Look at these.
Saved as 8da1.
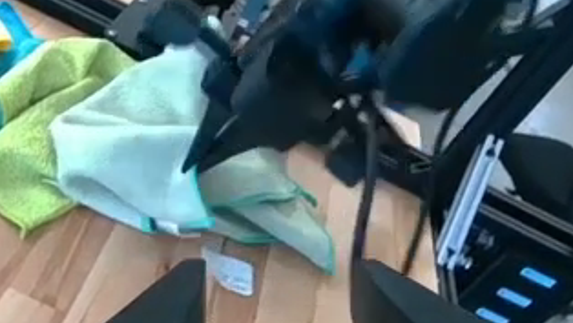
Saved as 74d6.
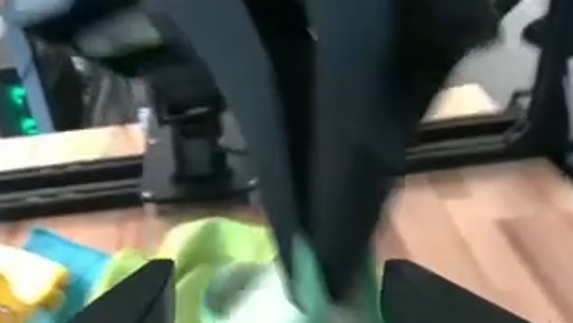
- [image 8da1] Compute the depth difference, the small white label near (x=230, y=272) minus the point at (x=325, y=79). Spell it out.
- twelve centimetres
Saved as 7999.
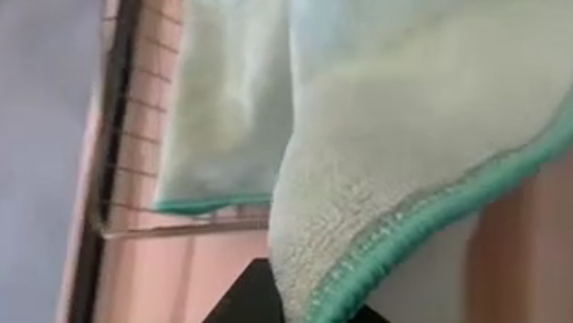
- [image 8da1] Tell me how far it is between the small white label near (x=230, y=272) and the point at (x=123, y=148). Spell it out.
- fourteen centimetres
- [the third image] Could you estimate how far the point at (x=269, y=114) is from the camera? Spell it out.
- forty-six centimetres
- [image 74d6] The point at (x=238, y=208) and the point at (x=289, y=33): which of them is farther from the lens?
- the point at (x=238, y=208)
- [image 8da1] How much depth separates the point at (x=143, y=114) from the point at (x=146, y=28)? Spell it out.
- thirteen centimetres
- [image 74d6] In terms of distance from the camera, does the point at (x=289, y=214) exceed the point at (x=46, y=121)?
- no
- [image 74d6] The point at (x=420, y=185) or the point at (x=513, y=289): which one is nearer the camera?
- the point at (x=513, y=289)
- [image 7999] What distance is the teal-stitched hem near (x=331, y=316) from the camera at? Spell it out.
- eight centimetres
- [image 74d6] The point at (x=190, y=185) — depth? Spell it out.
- sixty centimetres
